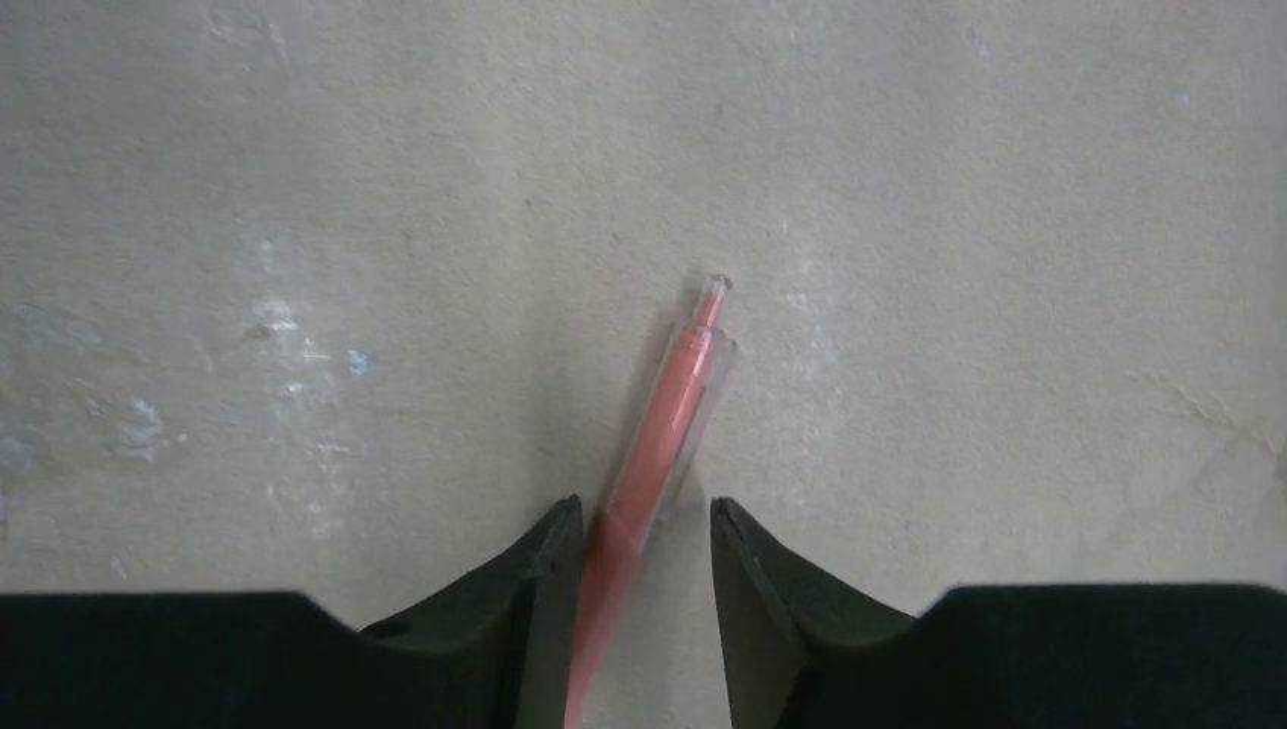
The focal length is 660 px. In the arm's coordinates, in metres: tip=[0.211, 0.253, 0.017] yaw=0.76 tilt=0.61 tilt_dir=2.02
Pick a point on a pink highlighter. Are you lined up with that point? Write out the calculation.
Pink highlighter: at (698, 353)
Where the gripper would land if lowered straight down: (643, 481)
Gap right in the image ≈ 0.013 m
Gap up in the image ≈ 0.029 m
Image right, in the arm's axes = (cos(yaw), sin(yaw)) = (cos(0.76), sin(0.76)) = (0.725, 0.689)
Image up, in the arm's axes = (-sin(yaw), cos(yaw)) = (-0.689, 0.725)
Move = gap right * image right + gap up * image up = 0.013 * (0.725, 0.689) + 0.029 * (-0.689, 0.725) = (-0.011, 0.030) m
New position = tip + move = (0.211, 0.253) + (-0.011, 0.030) = (0.200, 0.283) m
Length of the move = sqrt((-0.011)^2 + 0.030^2) = 0.032 m
Lined up (within 0.02 m)? 0.032 >= 0.02, so no
